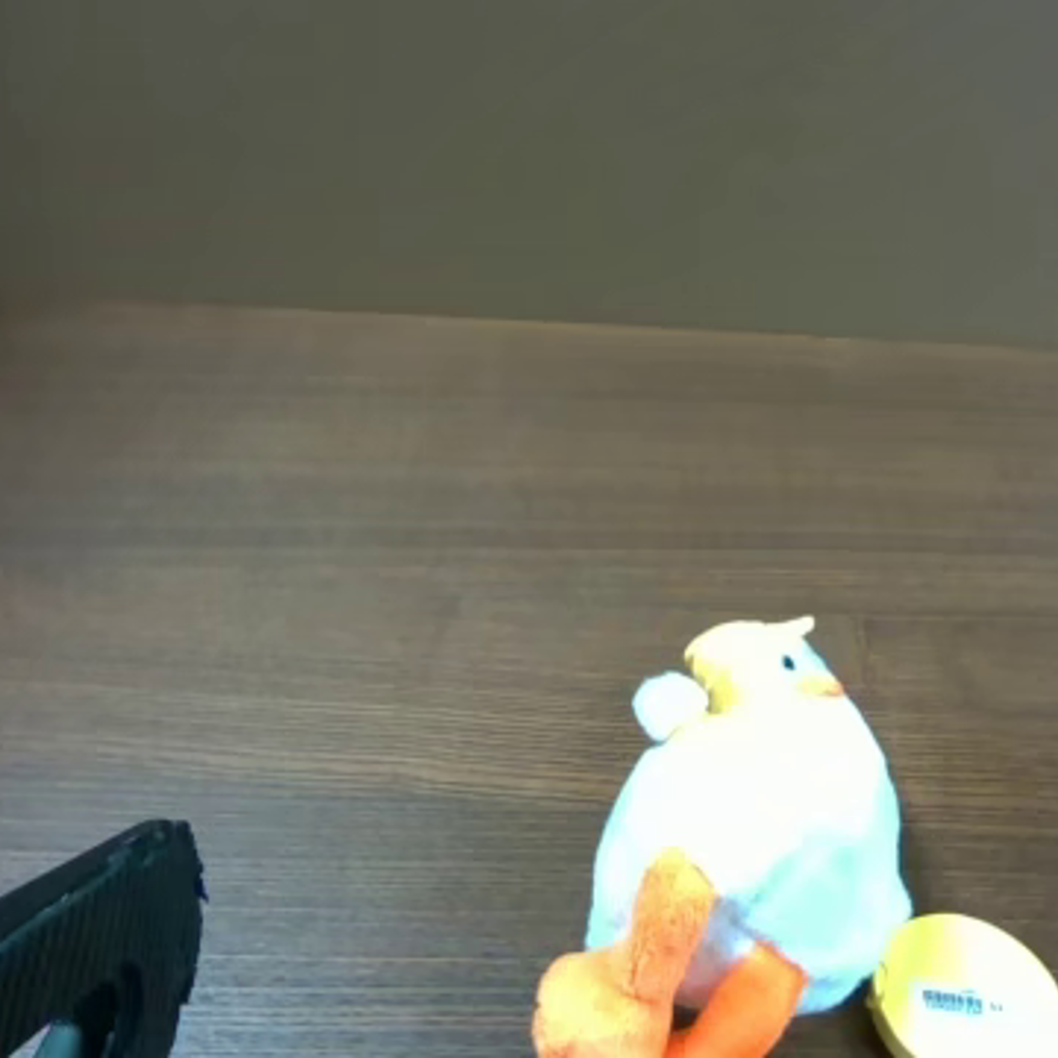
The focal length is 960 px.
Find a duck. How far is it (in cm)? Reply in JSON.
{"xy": [750, 900], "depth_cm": 21.3}
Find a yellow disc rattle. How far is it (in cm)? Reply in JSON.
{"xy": [965, 994], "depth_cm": 25.1}
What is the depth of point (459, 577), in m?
0.404
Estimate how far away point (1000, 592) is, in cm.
41.1
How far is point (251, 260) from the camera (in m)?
0.612
